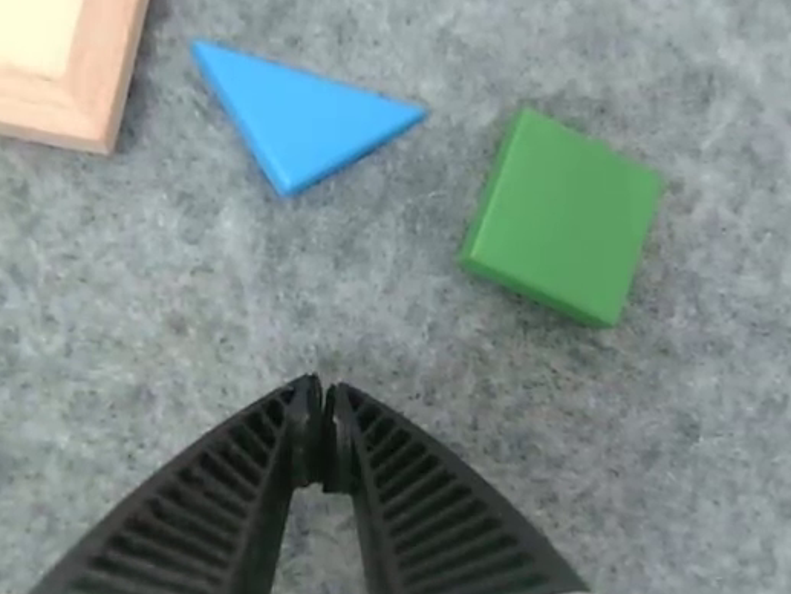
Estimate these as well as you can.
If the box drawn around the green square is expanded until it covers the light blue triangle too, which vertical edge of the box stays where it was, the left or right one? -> right
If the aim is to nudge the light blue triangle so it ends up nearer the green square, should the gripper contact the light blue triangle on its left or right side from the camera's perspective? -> left
